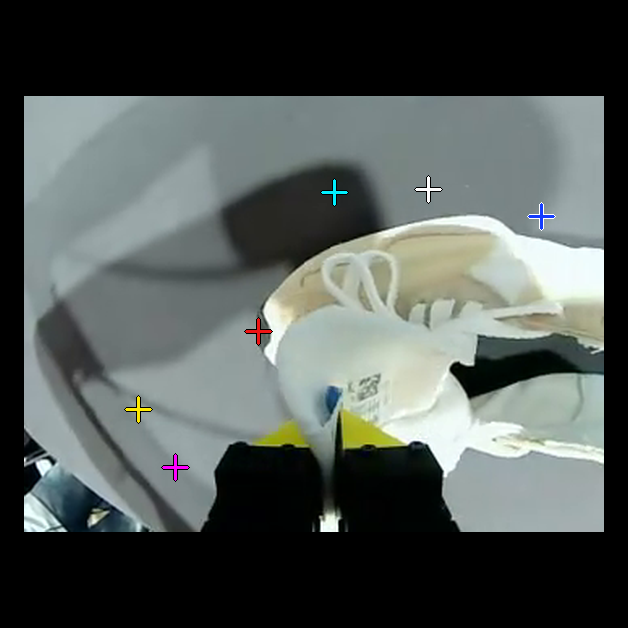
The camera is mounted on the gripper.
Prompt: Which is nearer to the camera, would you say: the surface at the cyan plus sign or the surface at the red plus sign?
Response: the surface at the cyan plus sign

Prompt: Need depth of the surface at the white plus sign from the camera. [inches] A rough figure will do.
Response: 7 inches

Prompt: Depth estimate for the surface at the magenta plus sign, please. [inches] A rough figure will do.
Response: 12 inches

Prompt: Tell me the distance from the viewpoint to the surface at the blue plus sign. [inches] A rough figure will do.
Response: 7 inches

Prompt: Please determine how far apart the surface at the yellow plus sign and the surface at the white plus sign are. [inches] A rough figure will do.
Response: 13 inches

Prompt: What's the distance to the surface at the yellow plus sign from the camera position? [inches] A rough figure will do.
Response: 12 inches

